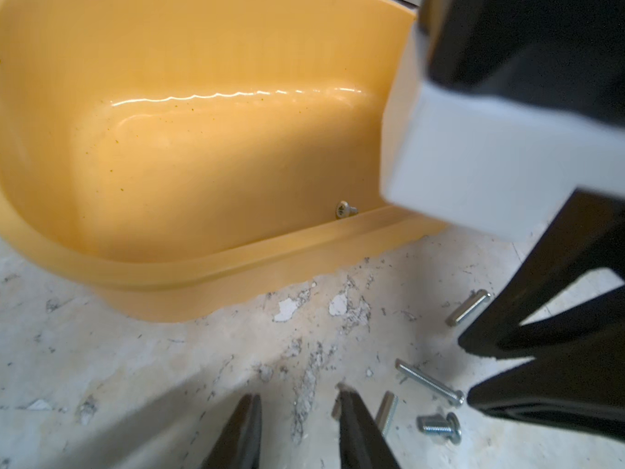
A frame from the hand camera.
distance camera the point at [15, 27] approximately 11.7 cm
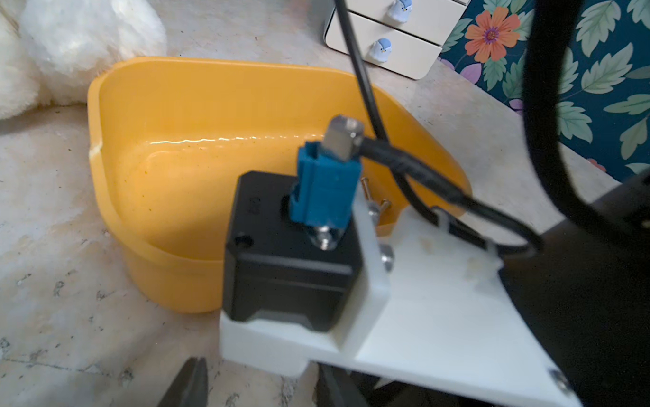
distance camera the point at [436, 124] approximately 46.1 cm
